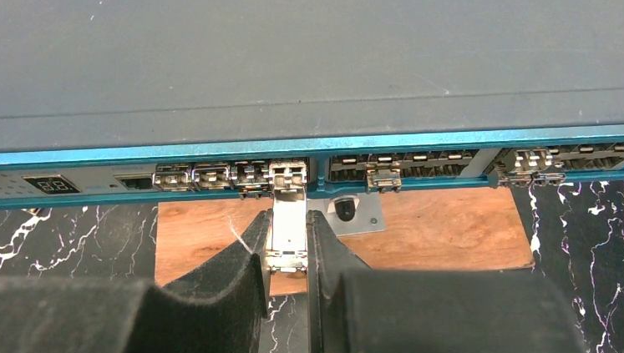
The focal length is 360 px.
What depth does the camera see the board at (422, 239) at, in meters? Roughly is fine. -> 0.43
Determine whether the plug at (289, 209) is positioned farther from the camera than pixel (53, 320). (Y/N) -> Y.
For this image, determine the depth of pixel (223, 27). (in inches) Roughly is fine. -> 6
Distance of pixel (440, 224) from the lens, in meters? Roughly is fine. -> 0.44
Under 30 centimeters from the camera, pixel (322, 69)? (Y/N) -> Y.
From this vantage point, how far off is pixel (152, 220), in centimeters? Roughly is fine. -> 45
